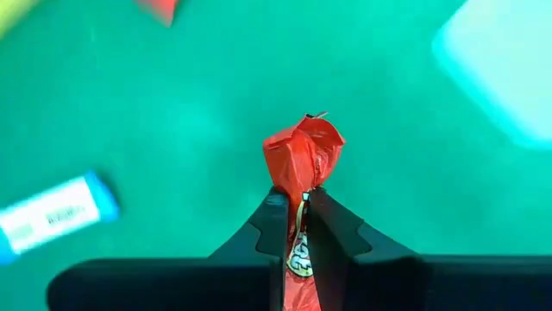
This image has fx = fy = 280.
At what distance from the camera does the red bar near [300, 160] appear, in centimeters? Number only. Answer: 10.6
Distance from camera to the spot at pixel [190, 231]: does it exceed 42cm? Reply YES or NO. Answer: NO.
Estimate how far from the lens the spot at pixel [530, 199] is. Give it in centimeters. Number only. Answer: 21.5
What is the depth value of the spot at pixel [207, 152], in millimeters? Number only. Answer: 222
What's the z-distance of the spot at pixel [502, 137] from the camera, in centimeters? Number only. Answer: 21.6
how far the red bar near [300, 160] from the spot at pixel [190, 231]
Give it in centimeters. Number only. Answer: 15.2
